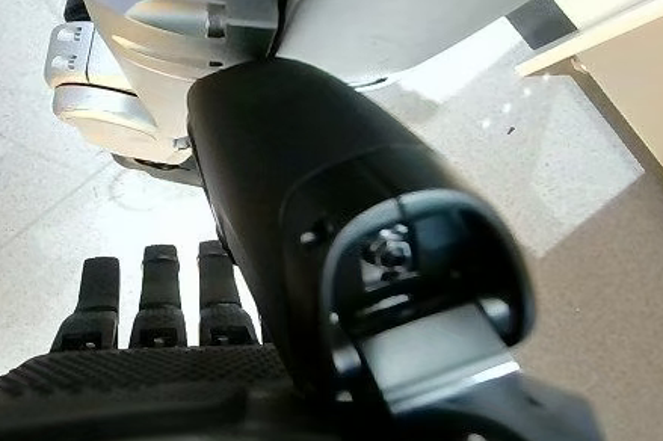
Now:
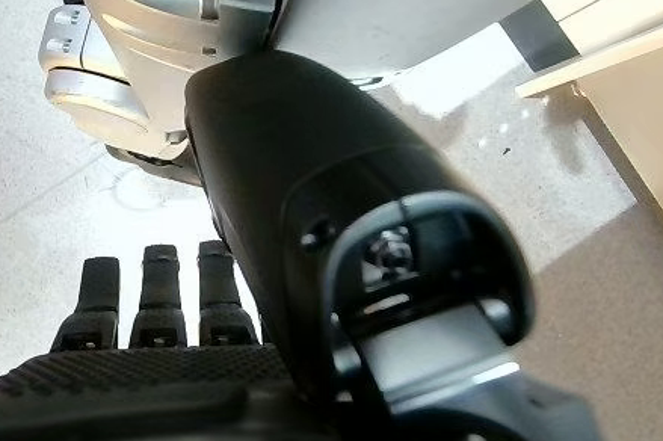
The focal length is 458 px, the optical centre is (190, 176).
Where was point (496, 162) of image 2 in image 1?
[501, 142]
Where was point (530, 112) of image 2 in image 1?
[532, 90]
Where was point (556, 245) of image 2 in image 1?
[568, 220]
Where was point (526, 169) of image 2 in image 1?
[532, 147]
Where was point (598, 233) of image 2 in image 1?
[609, 206]
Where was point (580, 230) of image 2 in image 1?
[590, 204]
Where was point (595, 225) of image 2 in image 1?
[605, 198]
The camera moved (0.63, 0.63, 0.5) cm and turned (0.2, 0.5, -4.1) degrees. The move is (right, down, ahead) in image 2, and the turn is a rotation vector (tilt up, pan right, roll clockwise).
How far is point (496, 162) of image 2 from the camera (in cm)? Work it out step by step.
Same point in image 1: (501, 142)
Lens distortion: small
Without the rotation = (501, 142) rotated by (-0.2, -0.5, 4.1) degrees = (497, 166)
Disparity in y = 166 − 162 = 4 px, too small to triangulate
Depth ≈ 78.1 cm
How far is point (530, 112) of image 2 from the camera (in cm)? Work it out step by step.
Same point in image 1: (532, 90)
Lens distortion: small
Without the rotation = (532, 90) rotated by (-0.2, -0.5, 4.1) degrees = (531, 117)
Disparity in y = 117 − 112 = 5 px, too small to triangulate
Depth ≈ 79.1 cm
